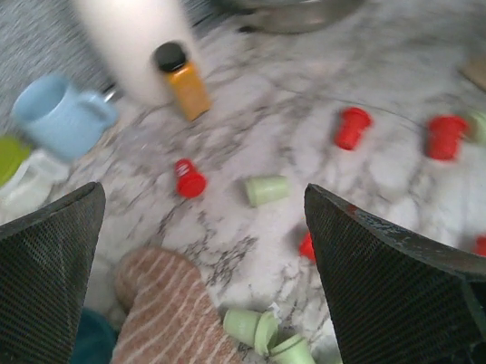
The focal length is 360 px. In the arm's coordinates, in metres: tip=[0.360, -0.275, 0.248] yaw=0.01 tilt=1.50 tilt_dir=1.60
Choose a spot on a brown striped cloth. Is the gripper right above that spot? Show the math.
Brown striped cloth: pixel (166, 311)
Where the gripper would land: (265, 308)
Error right in the picture ~ -0.088 m
Error up in the picture ~ -0.005 m
Picture right, in the arm's axes = (cos(yaw), sin(yaw)) = (cos(0.01), sin(0.01)) = (1.000, 0.010)
Picture up, in the arm's axes = (-sin(yaw), cos(yaw)) = (-0.010, 1.000)
Move = error right * picture right + error up * picture up = -0.088 * (1.000, 0.010) + (-0.005) * (-0.010, 1.000) = (-0.088, -0.006) m
New position = tip + move = (0.360, -0.275) + (-0.088, -0.006) = (0.272, -0.281) m
Distance to move = sqrt((-0.088)**2 + (-0.006)**2) = 0.088 m
Lined up (within 0.02 m)? 0.088 >= 0.02, so no
